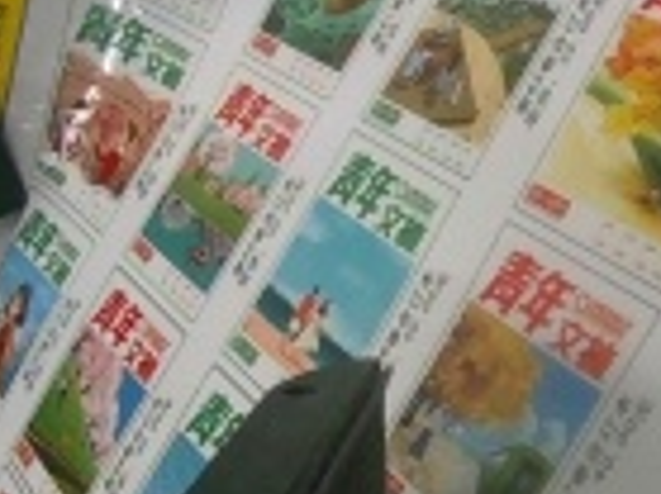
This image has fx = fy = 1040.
Camera-to-point x=263, y=273 range in m?
Answer:
0.151 meters, roughly.
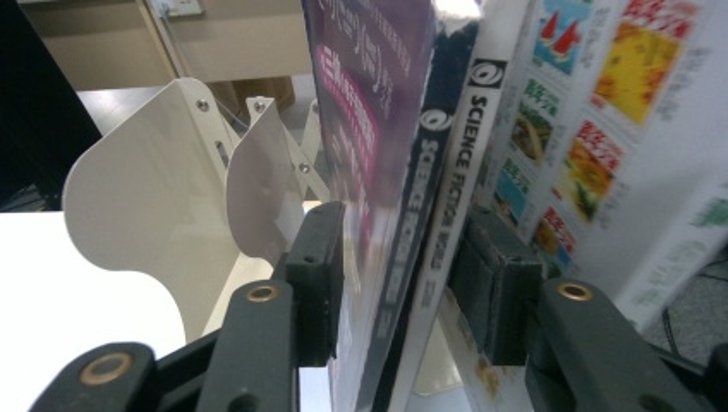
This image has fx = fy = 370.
Camera-to-point x=112, y=19 range in m?
Answer:
1.351 meters, roughly.
